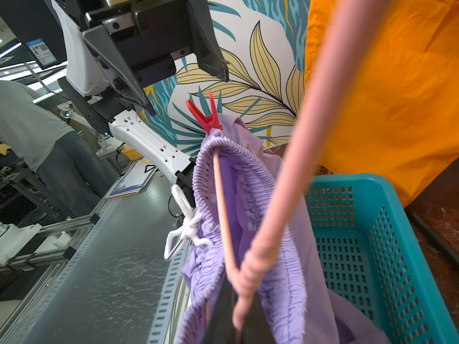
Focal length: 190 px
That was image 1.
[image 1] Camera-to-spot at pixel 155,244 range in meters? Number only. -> 0.523
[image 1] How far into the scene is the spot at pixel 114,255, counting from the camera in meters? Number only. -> 0.550
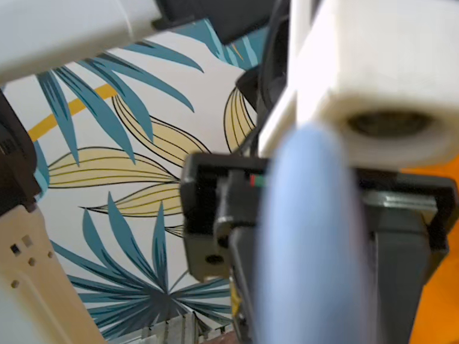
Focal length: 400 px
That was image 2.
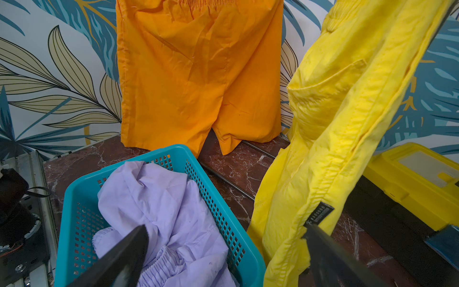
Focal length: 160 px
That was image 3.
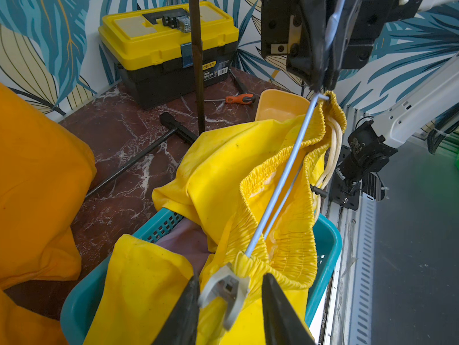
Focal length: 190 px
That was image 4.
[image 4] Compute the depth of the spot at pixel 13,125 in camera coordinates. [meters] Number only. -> 0.275
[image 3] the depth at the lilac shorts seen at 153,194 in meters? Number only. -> 0.344
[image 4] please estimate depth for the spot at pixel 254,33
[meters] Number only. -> 0.692
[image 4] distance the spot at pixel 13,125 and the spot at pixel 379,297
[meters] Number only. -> 0.681
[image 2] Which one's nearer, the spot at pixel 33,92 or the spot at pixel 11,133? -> spot at pixel 11,133
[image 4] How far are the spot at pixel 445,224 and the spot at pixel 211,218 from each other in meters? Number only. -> 0.615
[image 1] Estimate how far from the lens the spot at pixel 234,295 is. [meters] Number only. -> 0.076
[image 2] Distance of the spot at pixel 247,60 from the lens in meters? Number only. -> 0.634
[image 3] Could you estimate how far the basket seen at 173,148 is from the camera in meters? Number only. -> 0.440
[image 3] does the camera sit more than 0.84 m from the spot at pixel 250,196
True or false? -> false
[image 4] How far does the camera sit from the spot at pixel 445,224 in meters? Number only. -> 0.485
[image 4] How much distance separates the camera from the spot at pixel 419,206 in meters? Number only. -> 0.508
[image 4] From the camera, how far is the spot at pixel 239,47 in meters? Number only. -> 0.754
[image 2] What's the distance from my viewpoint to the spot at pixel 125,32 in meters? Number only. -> 0.218
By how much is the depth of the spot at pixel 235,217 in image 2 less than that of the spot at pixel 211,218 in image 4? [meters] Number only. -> 0.163
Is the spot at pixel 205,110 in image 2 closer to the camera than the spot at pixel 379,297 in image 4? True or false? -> false
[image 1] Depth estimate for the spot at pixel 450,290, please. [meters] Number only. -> 0.249
